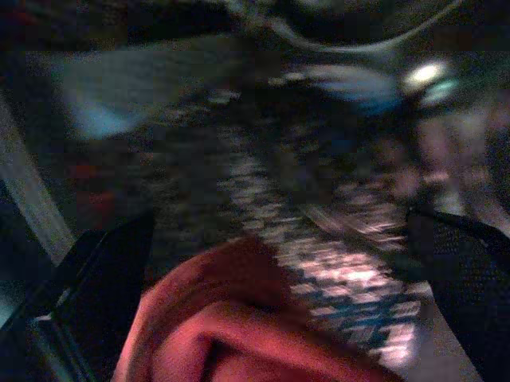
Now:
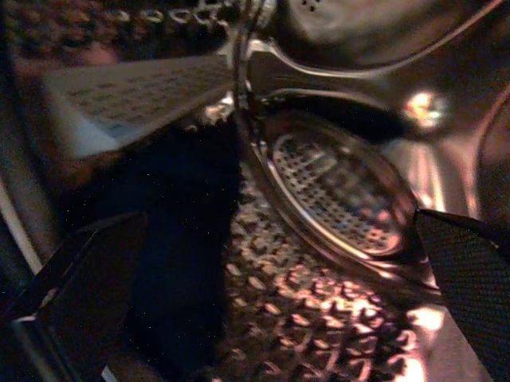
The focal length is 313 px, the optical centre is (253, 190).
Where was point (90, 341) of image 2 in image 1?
on the gripper
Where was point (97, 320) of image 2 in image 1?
on the gripper
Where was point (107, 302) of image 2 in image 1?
on the gripper
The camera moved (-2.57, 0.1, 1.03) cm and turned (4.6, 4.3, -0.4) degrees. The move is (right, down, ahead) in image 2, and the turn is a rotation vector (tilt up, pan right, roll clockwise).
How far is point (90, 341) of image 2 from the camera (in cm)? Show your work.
Same point in image 1: it moves with the camera, so can't triangulate
Depth: about 6.9 cm
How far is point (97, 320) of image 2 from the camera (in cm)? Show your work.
Same point in image 1: it moves with the camera, so can't triangulate
Depth: about 7.2 cm
